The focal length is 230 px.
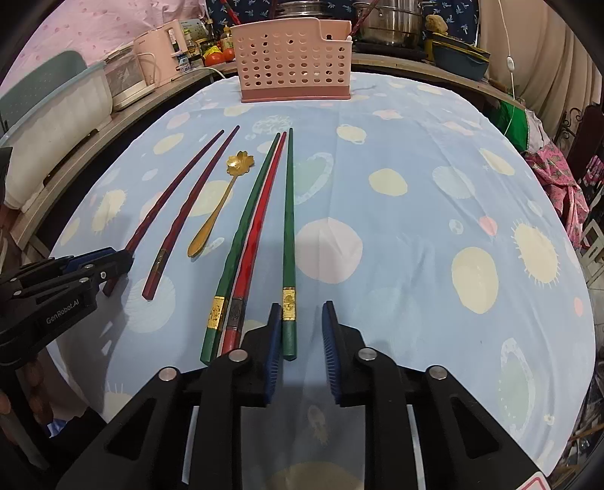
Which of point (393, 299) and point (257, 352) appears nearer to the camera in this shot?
point (257, 352)

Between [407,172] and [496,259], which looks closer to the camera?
[496,259]

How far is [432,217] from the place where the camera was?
157mm

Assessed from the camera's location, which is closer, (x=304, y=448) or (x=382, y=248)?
(x=304, y=448)

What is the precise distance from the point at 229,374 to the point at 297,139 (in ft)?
0.758

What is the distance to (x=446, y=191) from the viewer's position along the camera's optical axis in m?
0.172

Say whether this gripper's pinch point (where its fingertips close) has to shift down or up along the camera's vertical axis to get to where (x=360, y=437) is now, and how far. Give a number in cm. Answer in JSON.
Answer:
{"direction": "down", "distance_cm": 5.1}

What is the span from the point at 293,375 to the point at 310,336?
0.023 metres

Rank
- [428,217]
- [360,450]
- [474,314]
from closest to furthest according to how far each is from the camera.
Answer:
[360,450], [474,314], [428,217]

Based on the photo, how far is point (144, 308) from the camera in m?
0.131

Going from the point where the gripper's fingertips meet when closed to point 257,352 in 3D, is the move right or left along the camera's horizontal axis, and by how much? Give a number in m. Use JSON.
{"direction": "left", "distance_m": 0.018}

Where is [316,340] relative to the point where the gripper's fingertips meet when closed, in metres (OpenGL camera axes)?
(0.005, -0.009, 0.014)

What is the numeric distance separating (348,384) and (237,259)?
0.344ft

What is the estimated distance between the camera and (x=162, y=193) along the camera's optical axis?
20.1 cm

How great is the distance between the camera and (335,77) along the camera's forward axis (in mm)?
288

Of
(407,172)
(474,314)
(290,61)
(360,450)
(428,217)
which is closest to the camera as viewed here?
(360,450)

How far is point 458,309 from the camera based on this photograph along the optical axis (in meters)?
0.116

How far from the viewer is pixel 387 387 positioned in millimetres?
61

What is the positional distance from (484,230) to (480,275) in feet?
0.149

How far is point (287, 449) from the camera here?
0.268ft

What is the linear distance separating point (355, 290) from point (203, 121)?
1.080ft

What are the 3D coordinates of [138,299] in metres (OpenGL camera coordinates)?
(-0.118, -0.033, -0.135)

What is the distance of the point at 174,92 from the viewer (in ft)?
1.388

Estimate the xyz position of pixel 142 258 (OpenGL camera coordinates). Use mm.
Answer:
(-130, -4, -156)

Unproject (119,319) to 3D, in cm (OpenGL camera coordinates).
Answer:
(-13.4, -4.8, -12.6)

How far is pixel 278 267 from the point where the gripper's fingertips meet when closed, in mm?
35

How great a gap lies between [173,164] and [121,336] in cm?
19.9
